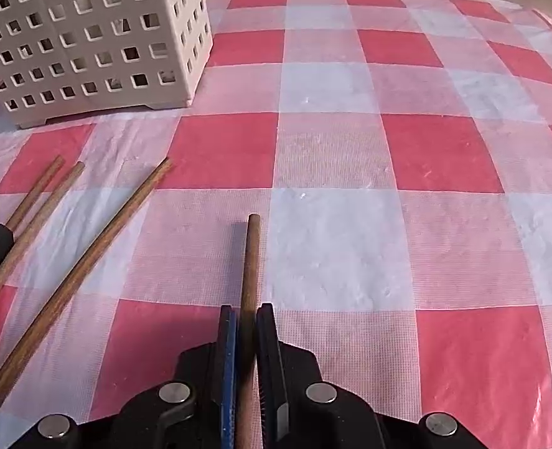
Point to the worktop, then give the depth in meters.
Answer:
(427,162), 0.176 meters

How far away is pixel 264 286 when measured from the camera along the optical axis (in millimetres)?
142

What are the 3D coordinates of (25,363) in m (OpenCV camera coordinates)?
(-0.098, 0.056, 0.122)

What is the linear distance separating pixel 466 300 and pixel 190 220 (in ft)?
0.387

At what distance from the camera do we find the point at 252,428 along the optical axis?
0.363 feet

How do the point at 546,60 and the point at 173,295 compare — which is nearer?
the point at 173,295

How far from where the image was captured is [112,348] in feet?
0.422

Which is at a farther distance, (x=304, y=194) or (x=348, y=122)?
(x=348, y=122)

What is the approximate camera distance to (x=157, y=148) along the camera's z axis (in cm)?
19.5

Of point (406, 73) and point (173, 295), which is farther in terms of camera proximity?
point (406, 73)

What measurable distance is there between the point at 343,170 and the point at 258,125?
0.055 metres

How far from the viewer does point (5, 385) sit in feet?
0.375

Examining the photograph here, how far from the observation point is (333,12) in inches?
11.55

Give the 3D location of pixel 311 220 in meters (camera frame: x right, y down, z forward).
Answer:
(0.015, -0.002, 0.159)

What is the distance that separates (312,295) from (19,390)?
0.122 m

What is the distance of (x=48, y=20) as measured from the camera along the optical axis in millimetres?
161

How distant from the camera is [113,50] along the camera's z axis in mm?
181
